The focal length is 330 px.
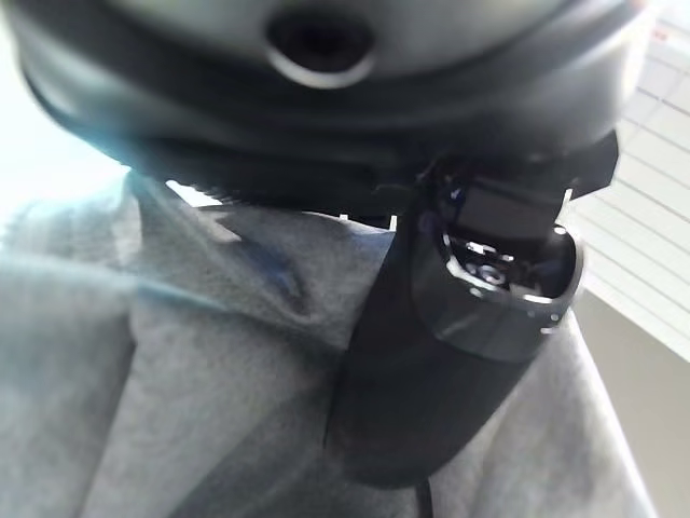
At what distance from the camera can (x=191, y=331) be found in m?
0.081

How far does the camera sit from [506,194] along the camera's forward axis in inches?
2.41

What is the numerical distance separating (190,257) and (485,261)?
72 mm

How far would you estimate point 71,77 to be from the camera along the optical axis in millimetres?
50

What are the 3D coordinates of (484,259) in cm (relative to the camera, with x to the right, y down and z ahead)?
(2.5, -0.2, 6.6)

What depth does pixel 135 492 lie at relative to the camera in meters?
0.074

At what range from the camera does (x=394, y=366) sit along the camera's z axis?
71mm

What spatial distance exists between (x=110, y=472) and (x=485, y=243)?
0.096 meters

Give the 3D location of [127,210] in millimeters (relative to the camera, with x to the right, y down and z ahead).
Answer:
(-61, -16, 86)

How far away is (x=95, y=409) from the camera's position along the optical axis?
75 millimetres

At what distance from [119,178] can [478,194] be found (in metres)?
0.091

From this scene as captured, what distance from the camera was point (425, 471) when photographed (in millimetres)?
80

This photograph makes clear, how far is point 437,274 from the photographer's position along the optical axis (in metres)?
0.061

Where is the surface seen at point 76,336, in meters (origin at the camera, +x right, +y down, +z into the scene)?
(-0.067, 0.015, 0.077)

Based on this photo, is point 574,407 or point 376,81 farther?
point 574,407

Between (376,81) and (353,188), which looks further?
(353,188)

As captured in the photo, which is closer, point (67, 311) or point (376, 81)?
point (376, 81)

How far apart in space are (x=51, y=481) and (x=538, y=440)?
0.112m

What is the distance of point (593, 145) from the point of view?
6.2 centimetres

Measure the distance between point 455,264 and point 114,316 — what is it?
3.19 inches

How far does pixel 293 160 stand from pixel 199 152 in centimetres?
1.8
